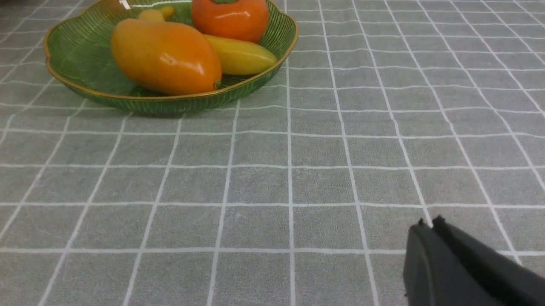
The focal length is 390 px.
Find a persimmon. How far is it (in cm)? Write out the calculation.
Position in the image: (230, 18)
Opposite edges: (193, 21), (268, 21)
Size in pixels = 268 - 193 = 75 px
Real size ≈ 8.0 cm
Depth = focal length · real size / size in pixels = 390 · 8.0 / 75 = 41.6 cm
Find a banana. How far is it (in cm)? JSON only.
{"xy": [241, 55], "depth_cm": 37.9}
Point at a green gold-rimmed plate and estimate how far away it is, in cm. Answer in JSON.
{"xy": [81, 51], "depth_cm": 40.6}
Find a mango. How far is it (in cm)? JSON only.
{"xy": [166, 58], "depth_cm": 33.0}
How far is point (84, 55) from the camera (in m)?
0.41
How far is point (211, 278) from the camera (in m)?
0.24
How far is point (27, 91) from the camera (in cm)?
37.8
